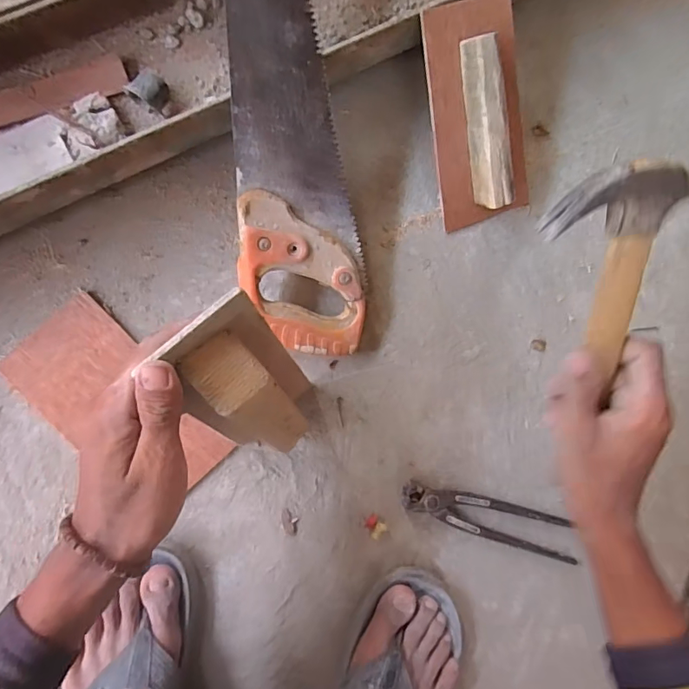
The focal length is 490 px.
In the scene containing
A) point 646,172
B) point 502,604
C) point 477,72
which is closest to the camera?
point 646,172

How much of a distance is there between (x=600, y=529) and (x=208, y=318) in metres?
0.289

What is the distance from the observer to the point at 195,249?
463 mm

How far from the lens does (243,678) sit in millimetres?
464

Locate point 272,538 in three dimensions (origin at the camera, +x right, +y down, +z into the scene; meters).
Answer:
(-0.068, 0.185, 0.468)

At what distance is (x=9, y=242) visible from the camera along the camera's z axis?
1.425 ft

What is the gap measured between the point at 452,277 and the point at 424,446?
17.3 cm

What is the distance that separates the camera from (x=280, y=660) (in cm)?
47.0

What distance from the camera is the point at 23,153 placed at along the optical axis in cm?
38.8

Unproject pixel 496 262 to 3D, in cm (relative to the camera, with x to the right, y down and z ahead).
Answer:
(15.7, -8.5, 50.7)

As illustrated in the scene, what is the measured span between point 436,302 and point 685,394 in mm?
303

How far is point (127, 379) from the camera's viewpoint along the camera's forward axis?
0.260m

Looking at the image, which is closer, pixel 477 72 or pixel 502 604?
pixel 477 72

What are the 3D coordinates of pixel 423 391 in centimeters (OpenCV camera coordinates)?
(7.9, 4.7, 49.2)

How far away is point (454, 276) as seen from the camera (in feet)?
1.634

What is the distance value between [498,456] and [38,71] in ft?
1.773

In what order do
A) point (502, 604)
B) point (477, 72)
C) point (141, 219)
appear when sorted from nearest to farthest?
point (477, 72) < point (141, 219) < point (502, 604)

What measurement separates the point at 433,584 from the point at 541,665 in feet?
0.525

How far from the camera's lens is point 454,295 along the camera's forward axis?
0.499 meters

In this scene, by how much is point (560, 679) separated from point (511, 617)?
0.088 metres

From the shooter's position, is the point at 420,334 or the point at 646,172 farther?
the point at 420,334

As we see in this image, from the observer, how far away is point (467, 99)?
0.438m
